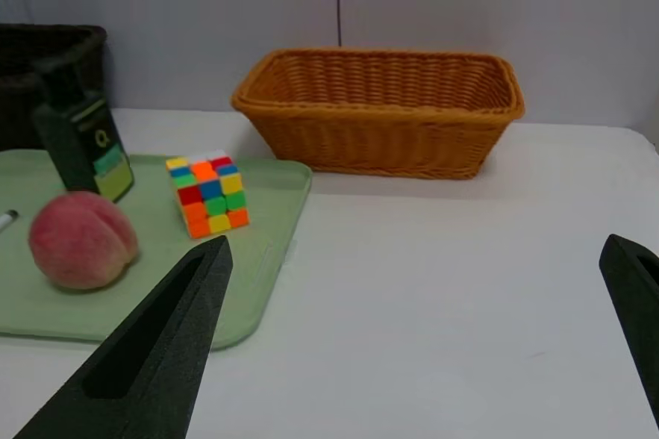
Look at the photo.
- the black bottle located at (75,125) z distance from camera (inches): 16
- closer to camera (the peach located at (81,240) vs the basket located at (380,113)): peach
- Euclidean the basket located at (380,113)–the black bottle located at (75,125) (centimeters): 27
